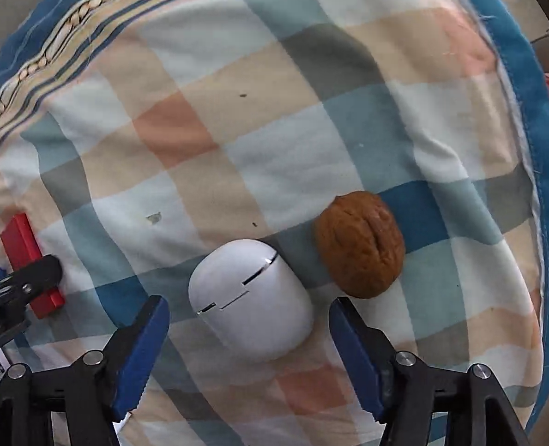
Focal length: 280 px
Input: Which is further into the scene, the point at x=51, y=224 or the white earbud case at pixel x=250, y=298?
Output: the point at x=51, y=224
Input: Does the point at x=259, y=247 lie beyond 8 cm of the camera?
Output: yes
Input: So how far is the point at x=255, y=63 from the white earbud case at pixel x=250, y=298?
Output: around 8.8 cm
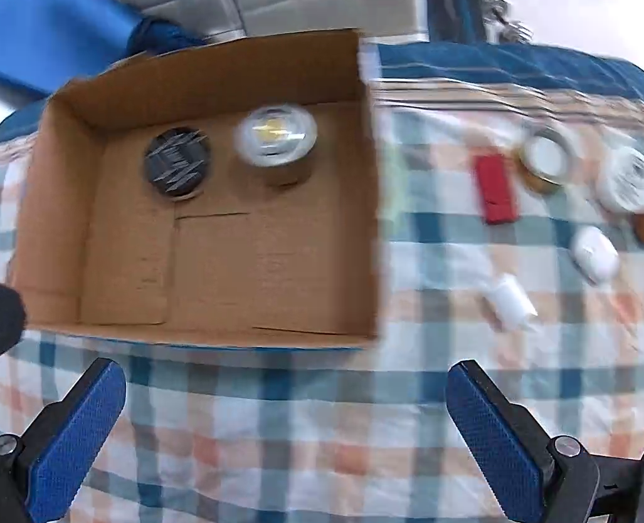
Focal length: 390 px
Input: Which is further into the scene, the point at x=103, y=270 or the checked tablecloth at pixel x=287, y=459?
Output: the point at x=103, y=270
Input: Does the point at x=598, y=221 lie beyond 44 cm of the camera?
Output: no
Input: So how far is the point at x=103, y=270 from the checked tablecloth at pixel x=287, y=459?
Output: around 27.6 cm
